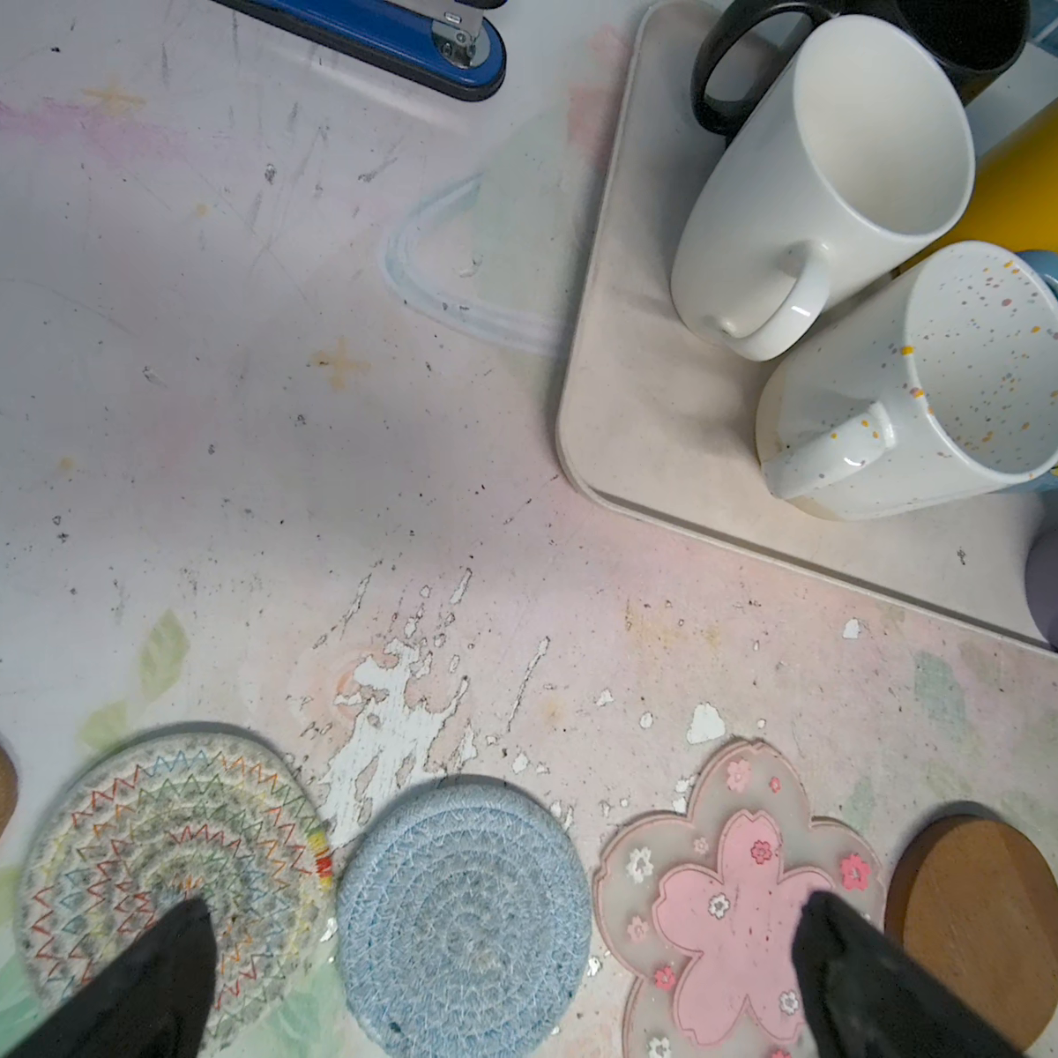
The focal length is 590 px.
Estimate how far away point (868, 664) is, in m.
0.321
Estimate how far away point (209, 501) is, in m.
0.242
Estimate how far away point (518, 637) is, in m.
0.270
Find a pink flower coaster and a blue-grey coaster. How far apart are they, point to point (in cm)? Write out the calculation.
Pink flower coaster: at (704, 883), depth ≈ 28.0 cm
Blue-grey coaster: at (463, 897), depth ≈ 24.6 cm
Gap in the image plane ≈ 11.1 cm
Depth gap = 28.0 − 24.6 = 3.4 cm
Total distance = √(gap in the image plane² + depth gap²) = √(11.1² + 3.4²) = 11.6 cm
